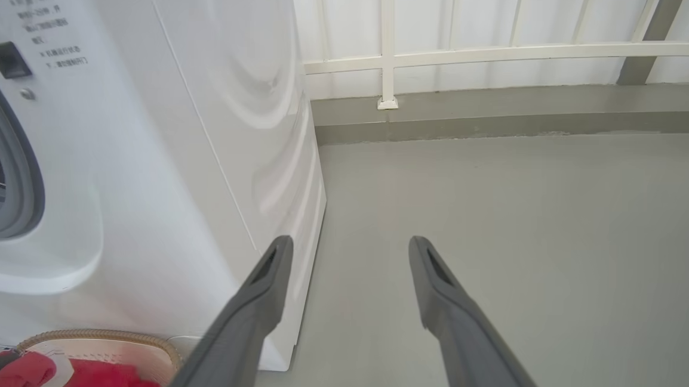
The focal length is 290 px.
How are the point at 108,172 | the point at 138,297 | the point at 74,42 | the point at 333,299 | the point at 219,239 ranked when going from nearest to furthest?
the point at 74,42 < the point at 108,172 < the point at 219,239 < the point at 138,297 < the point at 333,299

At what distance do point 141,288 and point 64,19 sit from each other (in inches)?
10.58

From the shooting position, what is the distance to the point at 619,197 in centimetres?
74.7

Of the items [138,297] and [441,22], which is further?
[441,22]

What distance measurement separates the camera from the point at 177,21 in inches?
8.82

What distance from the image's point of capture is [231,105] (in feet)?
0.996

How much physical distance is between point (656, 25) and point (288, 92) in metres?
1.278

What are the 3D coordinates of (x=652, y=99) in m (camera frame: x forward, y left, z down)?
(1.023, -1.085, -0.335)

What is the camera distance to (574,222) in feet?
2.270

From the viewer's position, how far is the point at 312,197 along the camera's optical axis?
0.662 metres

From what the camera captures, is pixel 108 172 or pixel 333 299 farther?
pixel 333 299

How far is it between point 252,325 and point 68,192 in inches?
12.07

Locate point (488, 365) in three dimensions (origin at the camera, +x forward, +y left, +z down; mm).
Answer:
(59, -31, 37)

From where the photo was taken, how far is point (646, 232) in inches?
25.21

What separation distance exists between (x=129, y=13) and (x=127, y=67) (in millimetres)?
32

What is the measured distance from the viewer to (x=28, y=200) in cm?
27.5

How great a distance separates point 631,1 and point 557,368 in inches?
47.80

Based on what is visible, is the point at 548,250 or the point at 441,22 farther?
the point at 441,22

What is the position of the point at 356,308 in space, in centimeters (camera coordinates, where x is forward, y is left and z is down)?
(55.5, -2.3, 22.5)

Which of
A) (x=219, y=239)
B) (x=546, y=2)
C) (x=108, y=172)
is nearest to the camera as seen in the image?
(x=108, y=172)

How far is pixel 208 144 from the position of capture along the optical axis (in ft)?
0.849

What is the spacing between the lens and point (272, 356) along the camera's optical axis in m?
0.404

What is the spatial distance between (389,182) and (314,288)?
43.0cm
